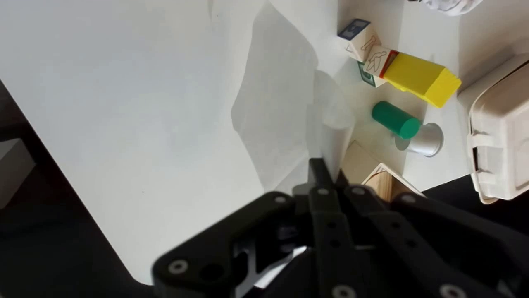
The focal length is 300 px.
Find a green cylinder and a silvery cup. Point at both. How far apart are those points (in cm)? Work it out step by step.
Green cylinder: at (392, 118), depth ~ 38.0 cm
Silvery cup: at (428, 140), depth ~ 40.6 cm
Gap across the image ~ 6.5 cm
Depth gap = 40.6 - 38.0 = 2.6 cm
Straight-line distance = sqrt(gap across the image**2 + depth gap**2) = sqrt(6.5**2 + 2.6**2) = 7.0 cm
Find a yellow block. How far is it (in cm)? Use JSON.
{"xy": [417, 78], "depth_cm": 28.0}
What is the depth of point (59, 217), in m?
0.646
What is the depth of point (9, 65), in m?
0.272
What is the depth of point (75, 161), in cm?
33.2
